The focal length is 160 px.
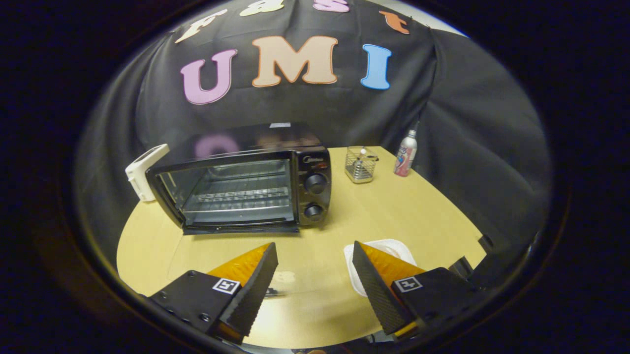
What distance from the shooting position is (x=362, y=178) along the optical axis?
0.493m

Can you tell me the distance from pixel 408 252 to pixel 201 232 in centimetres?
44.5

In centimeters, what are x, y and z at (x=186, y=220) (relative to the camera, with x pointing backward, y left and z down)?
(-26.4, 29.7, 9.6)

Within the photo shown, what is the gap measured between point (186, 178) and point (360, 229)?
0.429 metres

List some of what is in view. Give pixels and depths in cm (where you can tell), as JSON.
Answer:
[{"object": "black toaster oven", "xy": [241, 189]}, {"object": "white dish", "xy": [393, 247], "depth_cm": 28.5}, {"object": "round wooden table", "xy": [393, 206], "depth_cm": 41.4}, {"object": "small wire basket", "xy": [361, 164]}]

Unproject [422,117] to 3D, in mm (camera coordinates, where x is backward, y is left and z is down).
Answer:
(-757, -634, -465)

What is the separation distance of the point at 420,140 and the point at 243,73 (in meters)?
1.034

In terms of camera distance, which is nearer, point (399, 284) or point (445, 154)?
point (399, 284)

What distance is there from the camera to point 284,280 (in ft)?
0.763

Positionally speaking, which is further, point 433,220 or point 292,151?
point 433,220

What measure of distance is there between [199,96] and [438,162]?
4.238ft

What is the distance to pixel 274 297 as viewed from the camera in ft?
0.653

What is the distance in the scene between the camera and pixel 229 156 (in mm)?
205

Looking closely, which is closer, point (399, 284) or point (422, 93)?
point (399, 284)

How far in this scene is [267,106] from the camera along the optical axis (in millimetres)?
580

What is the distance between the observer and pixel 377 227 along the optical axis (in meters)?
0.352

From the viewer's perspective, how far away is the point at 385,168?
595 mm

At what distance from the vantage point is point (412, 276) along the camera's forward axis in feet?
0.236
